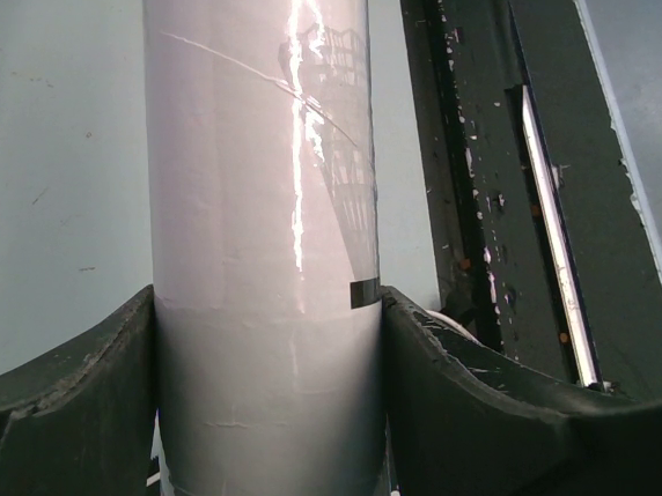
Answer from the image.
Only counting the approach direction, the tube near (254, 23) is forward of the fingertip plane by 2.2 centimeters.
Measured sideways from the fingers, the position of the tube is 0.4 centimeters to the left.
